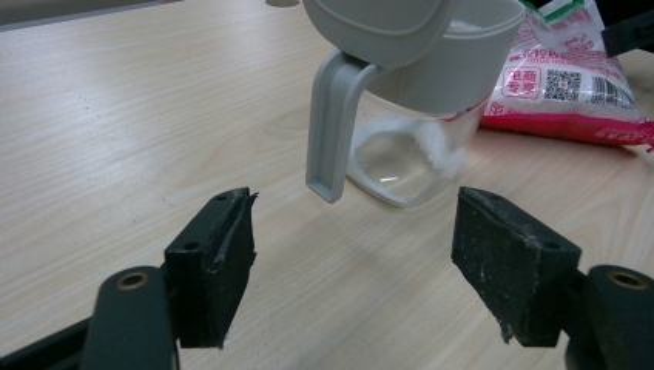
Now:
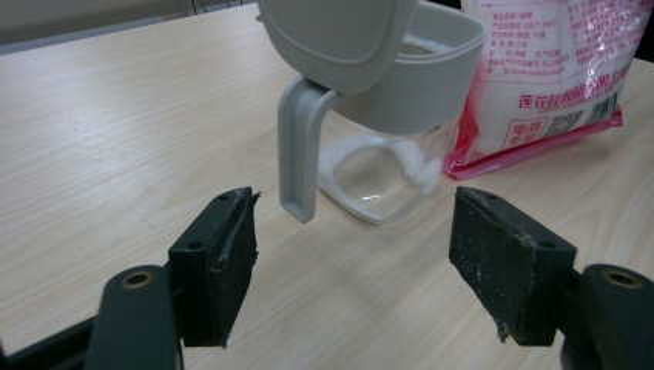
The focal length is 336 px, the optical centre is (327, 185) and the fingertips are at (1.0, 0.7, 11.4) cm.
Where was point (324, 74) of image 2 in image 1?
[365, 47]
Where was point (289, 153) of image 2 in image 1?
[322, 130]
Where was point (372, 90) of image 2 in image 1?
[414, 64]
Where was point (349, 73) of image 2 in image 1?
[394, 45]
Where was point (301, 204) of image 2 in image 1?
[329, 183]
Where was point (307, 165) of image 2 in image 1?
[341, 142]
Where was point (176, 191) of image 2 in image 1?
[194, 171]
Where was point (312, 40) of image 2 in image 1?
[356, 11]
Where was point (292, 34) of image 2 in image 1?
[332, 6]
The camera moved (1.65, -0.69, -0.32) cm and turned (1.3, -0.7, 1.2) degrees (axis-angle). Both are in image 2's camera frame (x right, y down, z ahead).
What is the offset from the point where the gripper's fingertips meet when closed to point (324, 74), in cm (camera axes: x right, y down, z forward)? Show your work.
Match in image 1: (365, 47)
Lens distortion: small
With the camera's turn undone = (365, 47) rotated by (-1.3, 0.7, -1.2) degrees = (366, 55)
Shift in x = 366 - 324 = 42 px
Pixels from centre = 366 - 327 = 39 px
Depth = (focal length * move right - pixels from centre * move ahead) / shift = (336 * 1.65 - 39 * (-0.32)) / 42 = (554.4 - (-12.48)) / 42 = 566.88 / 42 = 13.5 cm
Right of the camera = (x - centre x) * depth / focal length = (324 - 327) * 13.5 / 336 = -0.1 cm
Down from the camera = (y - centre y) * depth / focal length = (74 - 185) * 13.5 / 336 = -4.5 cm
From the fingertips = (right, down, depth) - fingertips = (-0.1, -4.5, 13.5) - (1.0, 0.7, 11.4) = (-1.1, -5.2, 2.1) cm
Between the fingers? no
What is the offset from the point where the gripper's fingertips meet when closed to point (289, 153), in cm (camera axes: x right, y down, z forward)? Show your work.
Match in image 1: (322, 130)
Lens distortion: small
With the camera's turn undone = (322, 130) rotated by (-1.3, 0.7, -1.2) degrees = (325, 138)
Shift in x = 325 - 289 = 36 px
Pixels from centre = 325 - 327 = -2 px
Depth = (focal length * move right - pixels from centre * move ahead) / shift = (336 * 1.65 - (-2) * (-0.32)) / 36 = (554.4 - 0.64) / 36 = 553.76 / 36 = 15.4 cm
Right of the camera = (x - centre x) * depth / focal length = (289 - 327) * 15.4 / 336 = -1.7 cm
Down from the camera = (y - centre y) * depth / focal length = (153 - 185) * 15.4 / 336 = -1.5 cm
From the fingertips = (right, down, depth) - fingertips = (-1.7, -1.5, 15.4) - (1.0, 0.7, 11.4) = (-2.7, -2.2, 4.0) cm
Between the fingers? no
